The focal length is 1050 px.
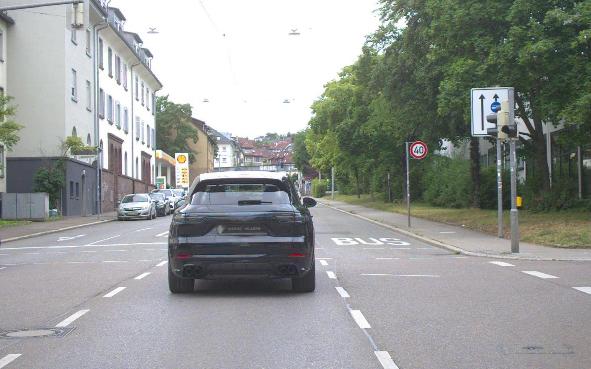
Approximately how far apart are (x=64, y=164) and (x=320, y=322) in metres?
43.6

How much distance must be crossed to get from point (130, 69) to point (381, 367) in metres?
66.7

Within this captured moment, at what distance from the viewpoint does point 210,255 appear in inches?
518

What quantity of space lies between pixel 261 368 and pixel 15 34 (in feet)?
159

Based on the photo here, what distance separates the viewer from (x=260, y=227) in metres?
13.2

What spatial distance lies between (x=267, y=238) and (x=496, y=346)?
173 inches

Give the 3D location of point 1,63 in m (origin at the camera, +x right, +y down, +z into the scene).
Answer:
(-14.24, -5.67, 51.34)

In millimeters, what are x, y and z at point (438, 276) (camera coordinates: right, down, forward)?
(2323, 1530, 16863)

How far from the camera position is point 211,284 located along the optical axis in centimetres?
1347

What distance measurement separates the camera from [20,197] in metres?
49.4

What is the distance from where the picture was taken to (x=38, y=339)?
10136 millimetres

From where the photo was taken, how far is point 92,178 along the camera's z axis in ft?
195

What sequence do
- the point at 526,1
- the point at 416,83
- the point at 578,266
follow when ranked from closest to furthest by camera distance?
the point at 578,266
the point at 526,1
the point at 416,83

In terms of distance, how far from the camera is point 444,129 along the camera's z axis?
43.7 m

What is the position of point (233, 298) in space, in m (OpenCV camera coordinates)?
(-0.78, 1.52, 13.69)

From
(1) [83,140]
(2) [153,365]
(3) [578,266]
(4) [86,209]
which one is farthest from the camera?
(4) [86,209]

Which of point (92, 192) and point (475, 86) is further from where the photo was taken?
point (92, 192)

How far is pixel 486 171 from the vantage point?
46951 millimetres

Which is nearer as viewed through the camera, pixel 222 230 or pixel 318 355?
pixel 318 355

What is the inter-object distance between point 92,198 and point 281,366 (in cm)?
5185

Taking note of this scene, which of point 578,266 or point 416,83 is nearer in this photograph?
point 578,266

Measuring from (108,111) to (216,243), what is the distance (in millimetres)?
52035

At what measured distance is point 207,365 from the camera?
8653mm
